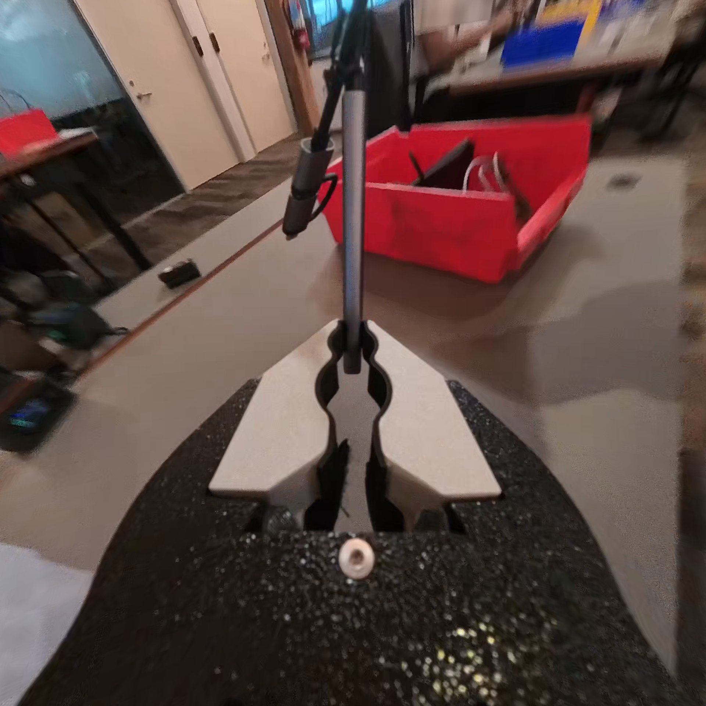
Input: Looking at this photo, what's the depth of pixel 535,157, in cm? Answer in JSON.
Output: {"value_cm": 39.2}
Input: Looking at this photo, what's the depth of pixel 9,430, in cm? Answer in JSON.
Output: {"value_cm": 30.5}
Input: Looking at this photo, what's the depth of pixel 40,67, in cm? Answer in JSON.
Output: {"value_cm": 246.0}
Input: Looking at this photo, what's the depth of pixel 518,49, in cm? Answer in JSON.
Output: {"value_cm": 126.0}
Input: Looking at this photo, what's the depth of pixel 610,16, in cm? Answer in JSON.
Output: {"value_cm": 155.7}
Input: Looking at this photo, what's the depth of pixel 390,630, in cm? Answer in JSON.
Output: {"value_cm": 4.2}
